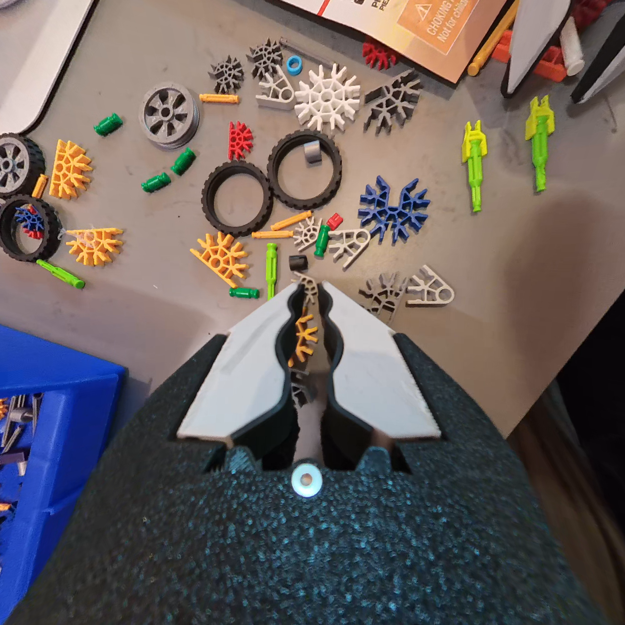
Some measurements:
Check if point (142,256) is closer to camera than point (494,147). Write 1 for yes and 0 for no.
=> 0
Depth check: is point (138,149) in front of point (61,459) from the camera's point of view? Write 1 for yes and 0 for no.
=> 0
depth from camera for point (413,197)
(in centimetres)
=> 15
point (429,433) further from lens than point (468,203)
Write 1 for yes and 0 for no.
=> 0
